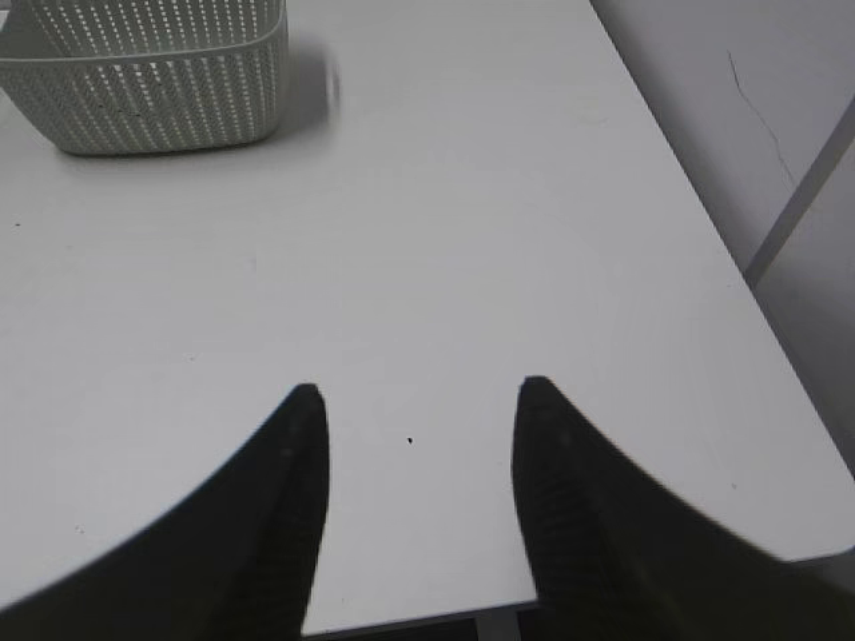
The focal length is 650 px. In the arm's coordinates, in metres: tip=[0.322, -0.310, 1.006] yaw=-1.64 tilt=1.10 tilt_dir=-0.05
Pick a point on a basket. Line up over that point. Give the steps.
Basket: pixel (159, 80)
Going straight down, the gripper lands: below the image
Offset right in the image: about -0.180 m
Offset up in the image: about 0.345 m
Image right, in the arm's axes = (cos(yaw), sin(yaw)) = (cos(-1.64), sin(-1.64)) = (-0.069, -0.998)
Image up, in the arm's axes = (-sin(yaw), cos(yaw)) = (0.998, -0.069)
Move = offset right * image right + offset up * image up = -0.180 * (-0.069, -0.998) + 0.345 * (0.998, -0.069) = (0.357, 0.156) m
Target = tip + move = (0.322, -0.310) + (0.357, 0.156) = (0.679, -0.154) m
Length of the move = sqrt(0.357^2 + 0.156^2) = 0.390 m
Lined up already (within 0.02 m)? 0.390 >= 0.02, so no
